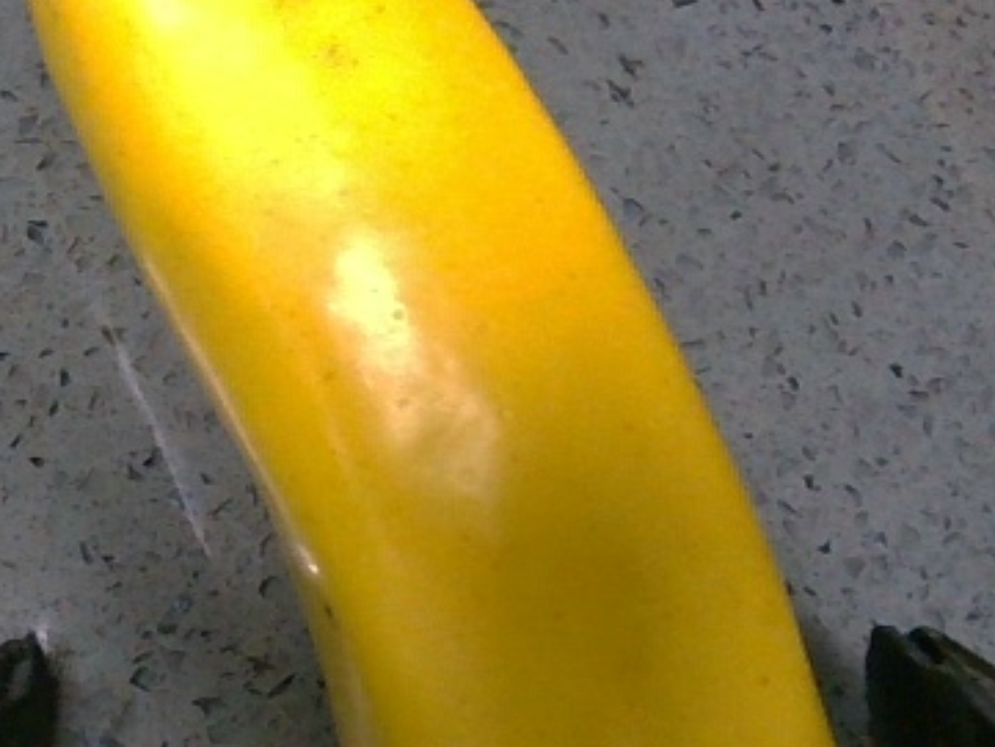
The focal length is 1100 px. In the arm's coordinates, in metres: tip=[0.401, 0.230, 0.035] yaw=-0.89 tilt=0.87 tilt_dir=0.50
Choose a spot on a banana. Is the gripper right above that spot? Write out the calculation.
Banana: pixel (469, 436)
Going straight down, the gripper lands at: (420, 670)
Error right in the image ≈ -0.006 m, ignoring height (the point only appears right of the landing spot because of the viewpoint)
Error up in the image ≈ 0.012 m
Image right, in the arm's axes = (cos(yaw), sin(yaw)) = (cos(-0.89), sin(-0.89)) = (0.629, -0.777)
Image up, in the arm's axes = (-sin(yaw), cos(yaw)) = (0.777, 0.629)
Move = error right · image right + error up · image up = -0.006 · (0.629, -0.777) + 0.012 · (0.777, 0.629) = (0.006, 0.012) m
Target = tip + move = (0.401, 0.230) + (0.006, 0.012) = (0.407, 0.242) m
Distance to move = √(0.006² + 0.012²) = 0.013 m
Lined up (within 0.02 m)? 0.013 < 0.02, so yes
